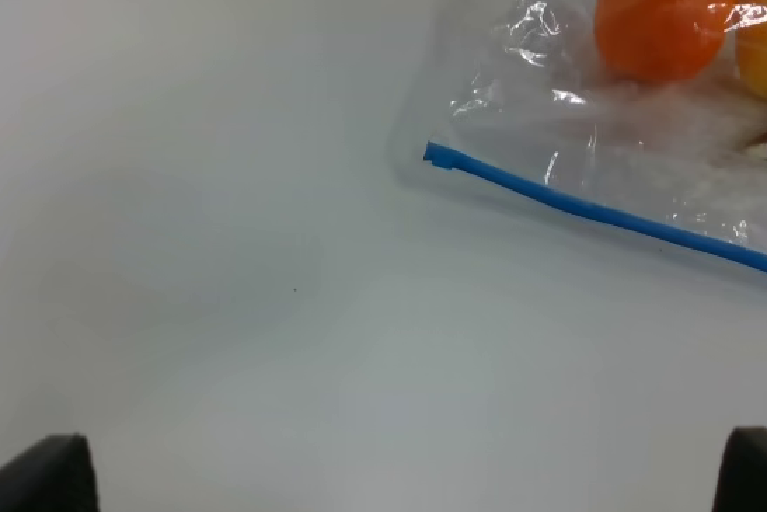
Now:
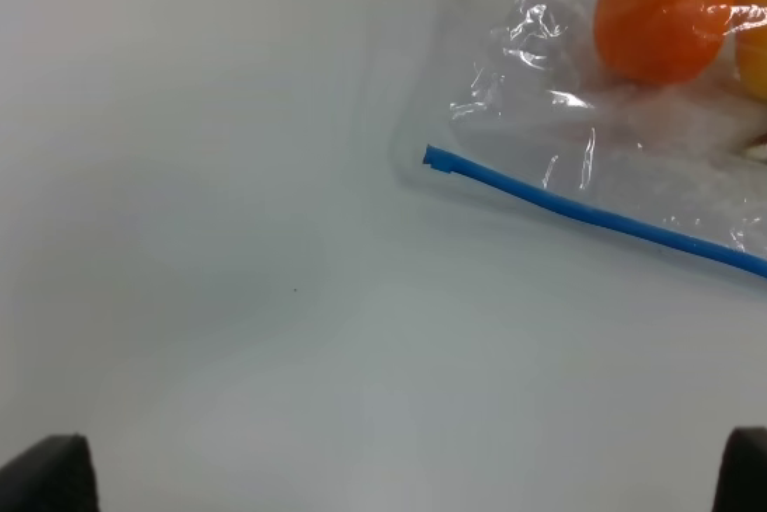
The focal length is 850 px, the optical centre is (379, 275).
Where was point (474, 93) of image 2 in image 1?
[475, 90]
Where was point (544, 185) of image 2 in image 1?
[546, 182]
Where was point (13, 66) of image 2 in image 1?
[11, 63]
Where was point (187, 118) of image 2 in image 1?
[186, 115]
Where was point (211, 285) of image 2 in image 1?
[211, 282]
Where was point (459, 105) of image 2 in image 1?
[459, 103]
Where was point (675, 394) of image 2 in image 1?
[678, 391]
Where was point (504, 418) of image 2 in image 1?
[507, 415]
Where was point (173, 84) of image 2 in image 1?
[172, 81]
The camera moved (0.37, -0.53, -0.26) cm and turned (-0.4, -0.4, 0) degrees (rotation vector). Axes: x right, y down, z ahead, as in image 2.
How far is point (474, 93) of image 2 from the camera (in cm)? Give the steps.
Same point in image 1: (475, 90)
Lens distortion: small
Without the rotation = (475, 90) rotated by (0.4, 0.4, 0) degrees = (481, 84)
Disparity in y = 84 - 93 = -9 px, too small to triangulate
Depth ≈ 55.0 cm
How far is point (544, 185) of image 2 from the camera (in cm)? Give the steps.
Same point in image 1: (546, 182)
Lens distortion: small
Without the rotation = (546, 182) rotated by (0.4, 0.4, 0) degrees = (552, 176)
Disparity in y = 176 - 185 = -9 px, too small to triangulate
Depth ≈ 51.2 cm
